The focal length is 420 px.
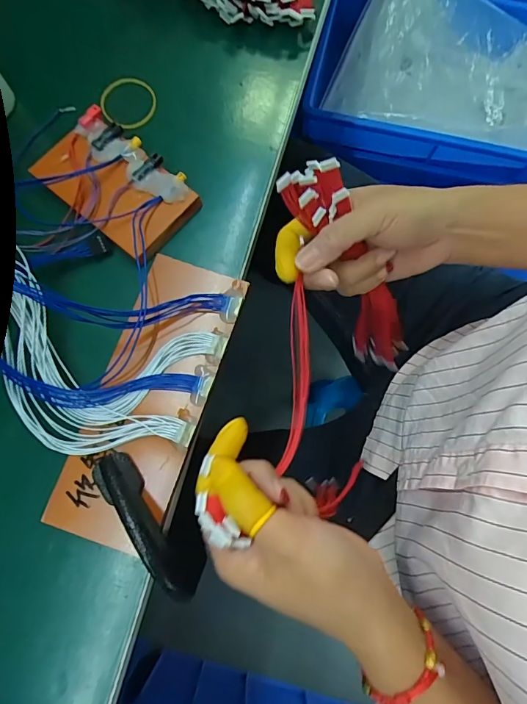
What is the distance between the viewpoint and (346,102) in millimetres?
688

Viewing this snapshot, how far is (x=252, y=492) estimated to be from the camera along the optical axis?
9.41 inches

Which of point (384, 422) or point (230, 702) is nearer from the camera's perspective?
point (384, 422)

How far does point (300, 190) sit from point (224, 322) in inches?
4.14

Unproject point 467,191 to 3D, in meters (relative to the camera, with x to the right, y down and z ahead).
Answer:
(0.153, -0.120, 0.314)

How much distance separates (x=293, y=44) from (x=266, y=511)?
390 mm

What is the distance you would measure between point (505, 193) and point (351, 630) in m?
0.315

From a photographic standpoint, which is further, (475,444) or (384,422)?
(384,422)

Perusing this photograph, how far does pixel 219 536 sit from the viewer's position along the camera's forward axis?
0.755ft

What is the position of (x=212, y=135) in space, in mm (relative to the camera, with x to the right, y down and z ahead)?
(-43, -183, 353)

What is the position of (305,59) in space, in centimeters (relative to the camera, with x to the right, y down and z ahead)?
(3.8, -25.9, 37.2)

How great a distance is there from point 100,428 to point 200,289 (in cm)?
12.2

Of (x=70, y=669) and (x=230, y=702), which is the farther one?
(x=230, y=702)

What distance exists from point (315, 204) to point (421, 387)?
171 mm

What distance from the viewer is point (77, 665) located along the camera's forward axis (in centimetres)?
25.7

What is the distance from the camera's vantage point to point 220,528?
23.3 centimetres

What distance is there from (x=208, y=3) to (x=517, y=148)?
485mm

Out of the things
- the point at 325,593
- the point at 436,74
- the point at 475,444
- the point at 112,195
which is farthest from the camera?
the point at 436,74

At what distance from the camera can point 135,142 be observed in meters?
0.333

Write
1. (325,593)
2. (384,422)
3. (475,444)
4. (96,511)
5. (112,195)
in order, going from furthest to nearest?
(384,422) > (112,195) > (96,511) > (475,444) > (325,593)

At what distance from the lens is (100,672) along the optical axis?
0.844 feet

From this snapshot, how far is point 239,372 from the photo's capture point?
2.842 feet

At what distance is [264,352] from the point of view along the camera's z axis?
0.858 m
